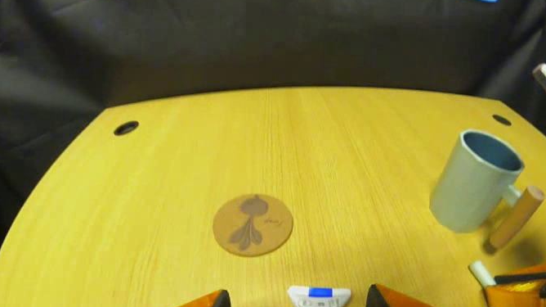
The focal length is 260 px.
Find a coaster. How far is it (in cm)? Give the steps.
Pixel: (252, 223)
Endpoints: (215, 237), (290, 212)
Span in pixels = √((290 − 215)² + (237 − 212)²) = 79 px
Real span ≈ 8.0 cm
Distance = focal length × real span / span in pixels = 260 × 8.0 / 79 = 26.3 cm
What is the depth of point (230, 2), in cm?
36.6
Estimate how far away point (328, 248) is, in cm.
23.5
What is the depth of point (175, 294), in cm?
19.1
